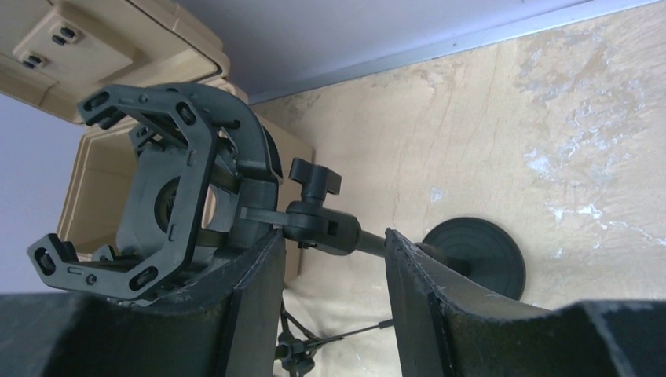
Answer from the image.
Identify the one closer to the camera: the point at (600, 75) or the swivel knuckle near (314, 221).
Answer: The swivel knuckle near (314, 221).
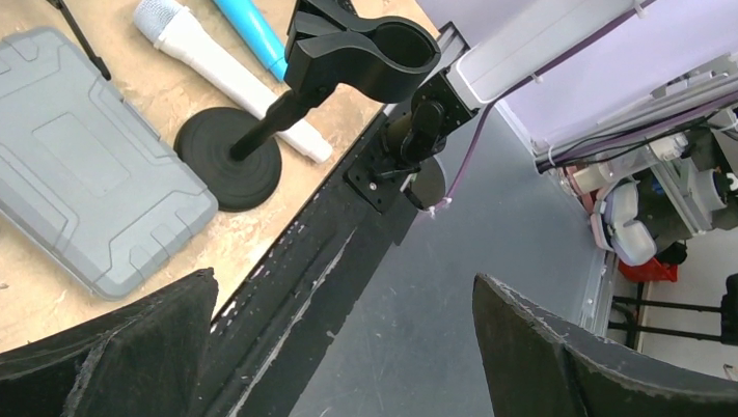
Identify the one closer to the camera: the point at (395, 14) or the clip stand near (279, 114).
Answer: The clip stand near (279, 114).
